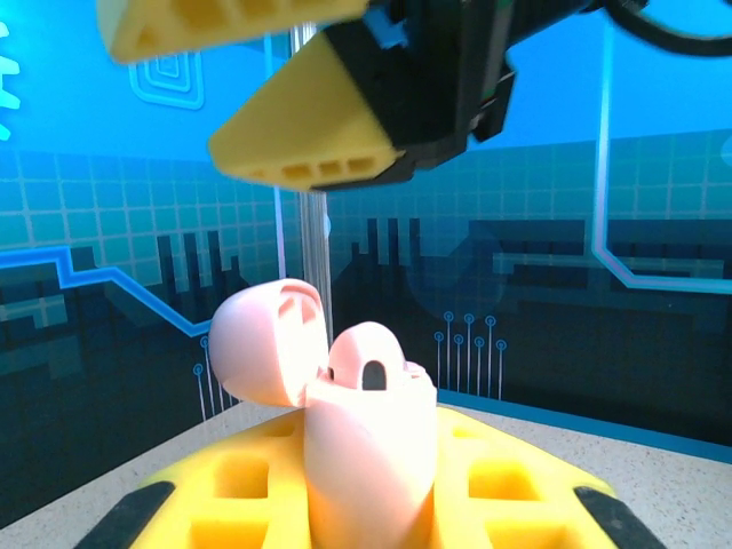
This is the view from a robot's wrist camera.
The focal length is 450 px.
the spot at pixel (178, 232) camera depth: 64.9cm
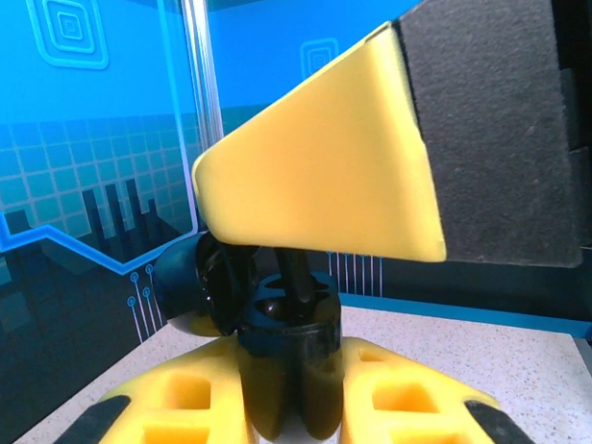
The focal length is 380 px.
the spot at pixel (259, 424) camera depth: 6.9cm
